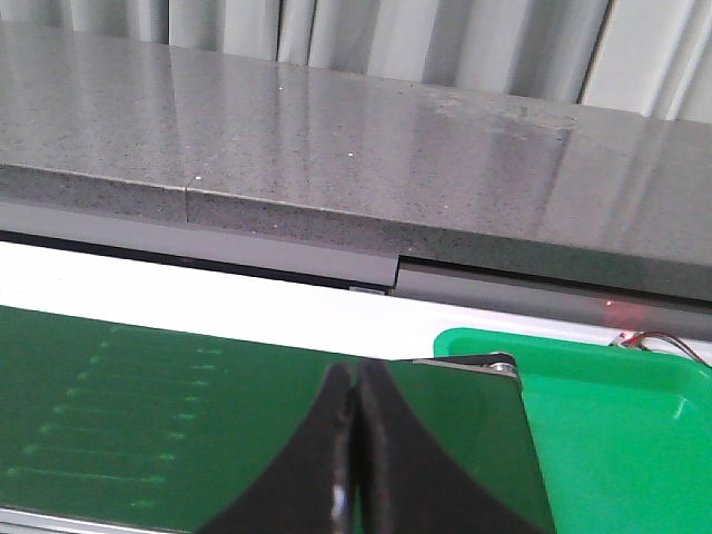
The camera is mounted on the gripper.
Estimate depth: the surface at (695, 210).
roughly 0.655 metres
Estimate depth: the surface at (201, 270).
roughly 0.588 metres
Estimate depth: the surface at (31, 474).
roughly 0.288 metres
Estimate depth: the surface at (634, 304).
roughly 0.577 metres
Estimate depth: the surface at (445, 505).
roughly 0.065 metres
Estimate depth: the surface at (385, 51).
roughly 1.090 metres
